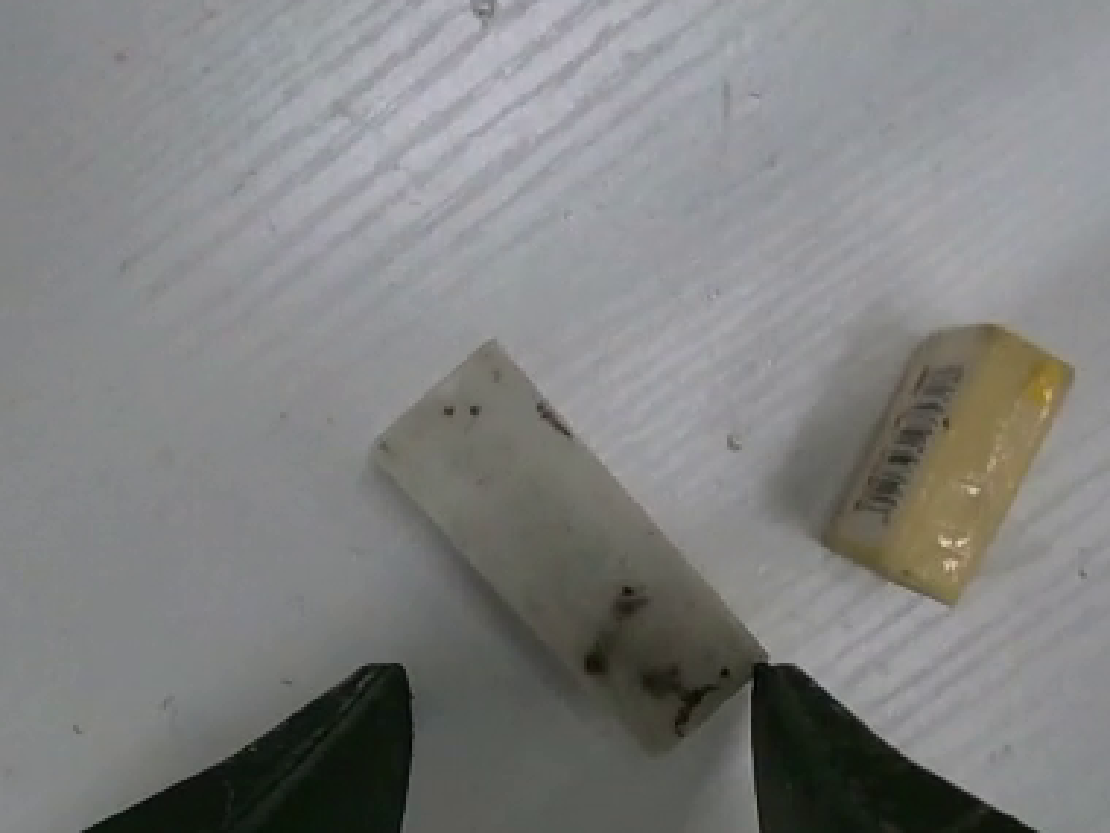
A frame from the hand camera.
If the small yellow block @ (950, 457) were nudged slightly to the right in the image, would the gap between it and the small white eraser-like block @ (568, 542) in the photo shrink?
No

If the photo is flipped horizontally, on which side of the small yellow block @ (950, 457) would the small white eraser-like block @ (568, 542) appear: right or left?
Right

